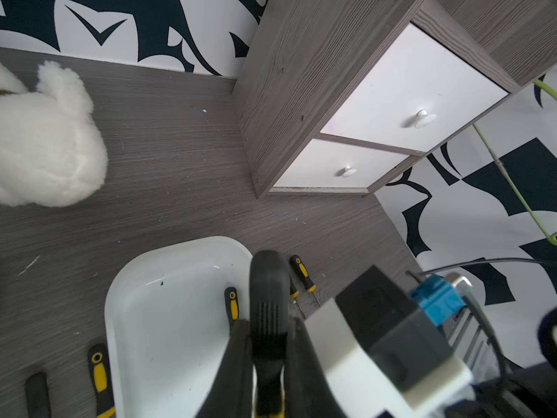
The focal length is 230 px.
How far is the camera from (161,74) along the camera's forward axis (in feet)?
1.515

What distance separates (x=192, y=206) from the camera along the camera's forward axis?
0.363 meters

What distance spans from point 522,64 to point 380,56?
338mm

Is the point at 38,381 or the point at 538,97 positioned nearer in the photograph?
the point at 38,381

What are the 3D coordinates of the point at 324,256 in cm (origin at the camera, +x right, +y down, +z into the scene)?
(8.8, 8.4, 46.1)

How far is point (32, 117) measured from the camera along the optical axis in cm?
19.9

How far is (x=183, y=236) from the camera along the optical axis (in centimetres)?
33.6

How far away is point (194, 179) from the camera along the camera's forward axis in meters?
0.388

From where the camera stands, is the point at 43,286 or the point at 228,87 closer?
the point at 43,286

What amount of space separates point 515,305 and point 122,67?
3.065 feet

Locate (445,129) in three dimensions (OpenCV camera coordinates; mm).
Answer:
(300, -135, 438)

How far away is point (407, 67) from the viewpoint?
0.886ft

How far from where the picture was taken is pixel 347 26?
263 mm

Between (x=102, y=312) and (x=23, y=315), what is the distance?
66 mm

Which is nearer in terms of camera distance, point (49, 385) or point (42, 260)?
point (49, 385)

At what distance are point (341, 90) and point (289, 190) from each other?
0.716 ft

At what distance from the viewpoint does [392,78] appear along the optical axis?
0.914 ft

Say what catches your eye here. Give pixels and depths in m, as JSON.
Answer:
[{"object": "storage box", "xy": [126, 290], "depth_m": 0.252}]
